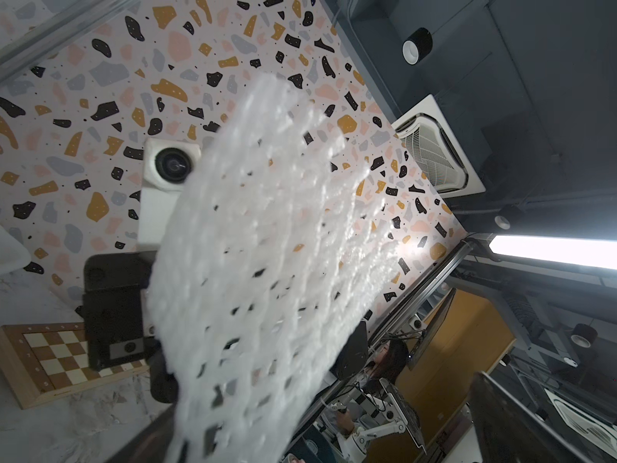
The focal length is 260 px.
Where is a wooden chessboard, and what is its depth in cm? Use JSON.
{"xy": [39, 354], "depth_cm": 40.2}
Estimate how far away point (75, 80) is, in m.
0.571
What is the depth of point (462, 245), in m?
0.876
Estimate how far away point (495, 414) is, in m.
0.075
